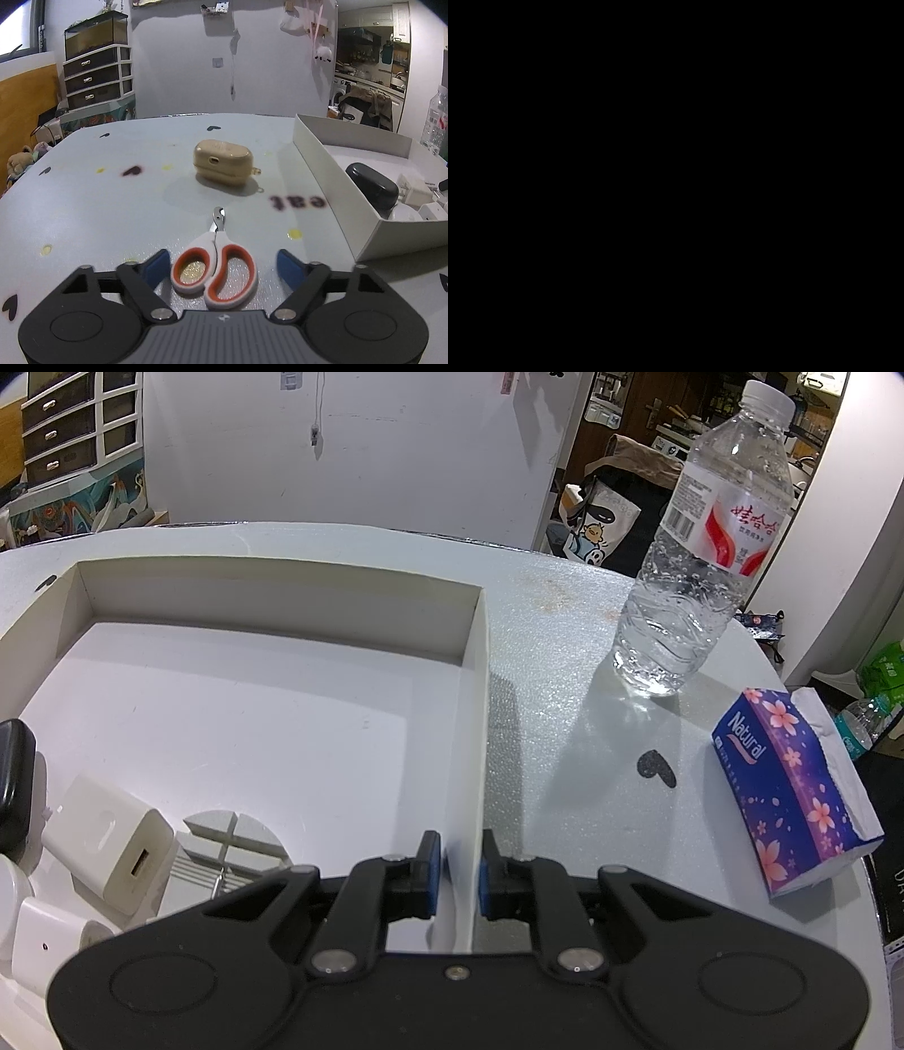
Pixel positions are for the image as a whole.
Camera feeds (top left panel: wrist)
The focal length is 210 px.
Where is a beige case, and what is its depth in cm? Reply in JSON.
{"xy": [223, 162], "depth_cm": 22.2}
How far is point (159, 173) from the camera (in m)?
0.264
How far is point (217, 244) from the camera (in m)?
0.166
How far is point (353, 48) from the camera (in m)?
2.101
